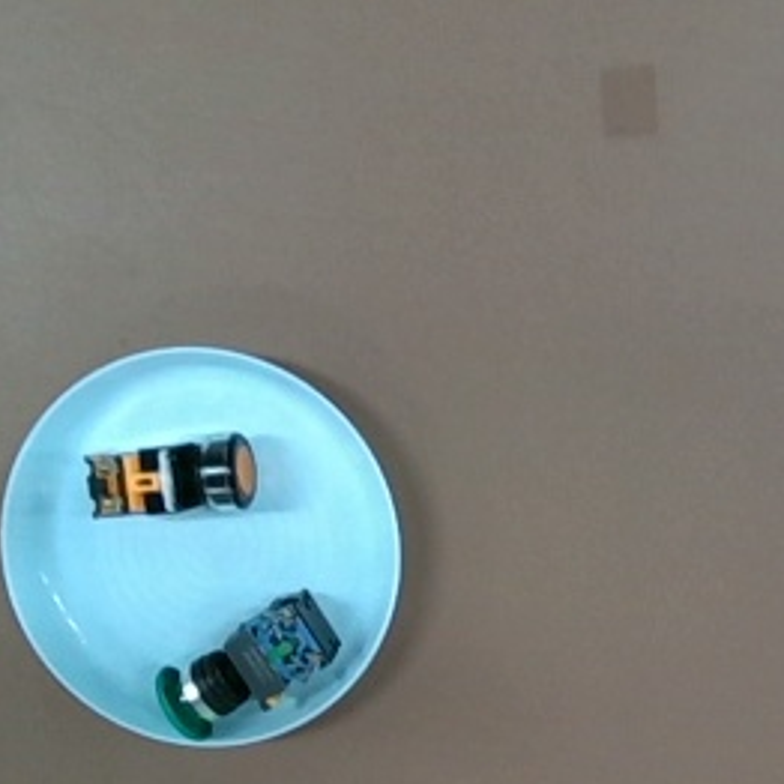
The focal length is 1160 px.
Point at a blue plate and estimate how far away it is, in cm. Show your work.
Pixel: (121, 596)
Edge pixels: (1, 547), (399, 547)
Apparent size = 399 - 1 = 398 px
Physical size: about 18.6 cm
Depth = focal length * physical size / apparent size = 1160 * 18.6 / 398 = 54.2 cm
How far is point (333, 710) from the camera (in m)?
0.554
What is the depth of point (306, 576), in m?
0.543
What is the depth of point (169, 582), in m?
0.547
